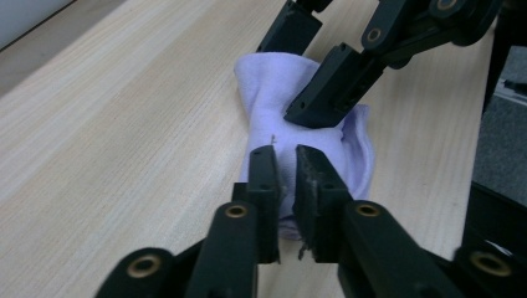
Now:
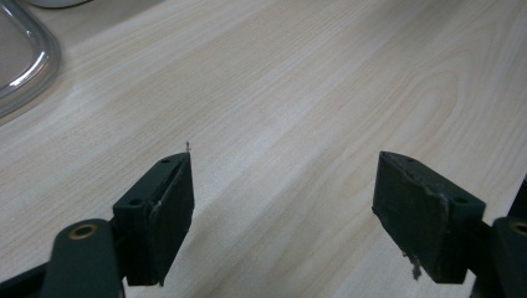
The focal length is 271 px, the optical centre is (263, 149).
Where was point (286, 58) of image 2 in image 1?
[110, 210]
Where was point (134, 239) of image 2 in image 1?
on the gripper
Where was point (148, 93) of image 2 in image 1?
out of view
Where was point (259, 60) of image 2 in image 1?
[69, 225]
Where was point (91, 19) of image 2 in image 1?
out of view
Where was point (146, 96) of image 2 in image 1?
out of view
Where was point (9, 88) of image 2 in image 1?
out of view
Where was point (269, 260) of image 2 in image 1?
out of view
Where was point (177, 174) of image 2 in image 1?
on the gripper
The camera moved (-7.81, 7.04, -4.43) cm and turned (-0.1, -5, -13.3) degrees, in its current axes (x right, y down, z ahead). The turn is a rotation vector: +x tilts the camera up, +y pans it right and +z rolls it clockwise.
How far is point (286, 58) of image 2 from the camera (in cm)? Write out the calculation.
In image 1: (110, 210)
Lens distortion: small
Corrected for the turn = (110, 210) rotated by (0.1, 5, 13.3) degrees = (130, 174)
Disparity in x = 130 - 286 = -156 px
Pixels from centre = 130 - 263 = -133 px
Depth = (focal length × move right - pixels from centre × move ahead) / disparity = (271 × (-7.81) - (-133) × (-4.43)) / (-156) = (-2116.51 - 589.19) / (-156) = -2705.7 / (-156) = 17.3 cm
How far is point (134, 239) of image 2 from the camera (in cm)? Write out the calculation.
In image 1: it moves with the camera, so can't triangulate
Depth ≈ 6.4 cm
